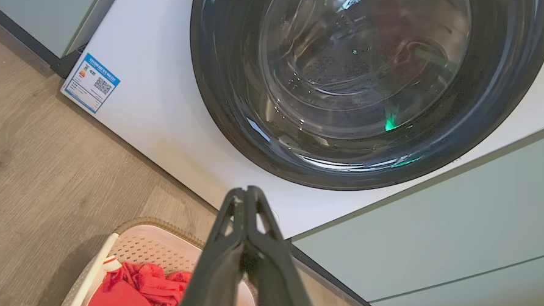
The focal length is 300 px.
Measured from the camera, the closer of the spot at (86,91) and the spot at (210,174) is the spot at (86,91).
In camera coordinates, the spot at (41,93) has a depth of 55.3 centimeters.
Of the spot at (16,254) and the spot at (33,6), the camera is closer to the spot at (16,254).
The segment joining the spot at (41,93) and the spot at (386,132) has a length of 65.6 centimeters.
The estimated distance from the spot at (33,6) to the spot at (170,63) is 24.6 centimeters.
